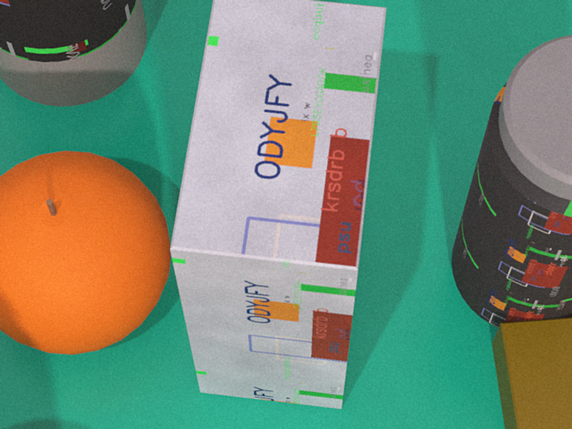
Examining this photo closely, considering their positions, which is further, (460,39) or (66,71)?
(460,39)

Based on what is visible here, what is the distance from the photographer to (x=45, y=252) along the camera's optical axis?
1.672 feet

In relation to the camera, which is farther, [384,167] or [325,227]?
[384,167]

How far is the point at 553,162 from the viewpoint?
0.445 metres

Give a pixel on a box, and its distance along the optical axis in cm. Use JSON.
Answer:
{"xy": [277, 196], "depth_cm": 43.0}

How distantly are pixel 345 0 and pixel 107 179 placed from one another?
0.590ft

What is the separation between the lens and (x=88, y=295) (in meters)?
0.514

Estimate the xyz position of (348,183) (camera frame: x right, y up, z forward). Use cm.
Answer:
(2.0, 1.0, 43.2)

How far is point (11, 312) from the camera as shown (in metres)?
0.519

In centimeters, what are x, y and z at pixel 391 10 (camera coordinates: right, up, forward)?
(5.1, 9.9, 64.5)

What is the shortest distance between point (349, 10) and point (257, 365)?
0.482 feet

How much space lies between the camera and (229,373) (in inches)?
21.05

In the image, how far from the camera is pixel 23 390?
1.854ft

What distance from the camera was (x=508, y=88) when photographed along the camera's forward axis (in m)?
0.458

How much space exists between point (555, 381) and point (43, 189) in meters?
0.219

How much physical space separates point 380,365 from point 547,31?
189mm

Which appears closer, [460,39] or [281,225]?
[281,225]

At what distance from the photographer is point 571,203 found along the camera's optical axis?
0.457 metres
